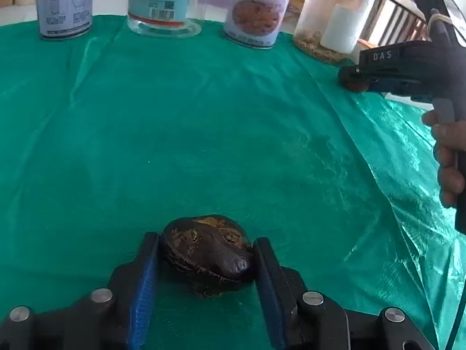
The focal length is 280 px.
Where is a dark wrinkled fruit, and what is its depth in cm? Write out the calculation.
Pixel: (210, 249)
Endpoints: (165, 259), (251, 249)
Span in the image = √((251 − 165)² + (259 − 249)²) = 87 px
True span ≈ 3.4 cm
Distance from the camera = focal length × true span / span in the image = 280 × 3.4 / 87 = 10.9 cm
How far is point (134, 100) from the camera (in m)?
0.193
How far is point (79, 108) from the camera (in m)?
0.178
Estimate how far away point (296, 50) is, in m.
0.315
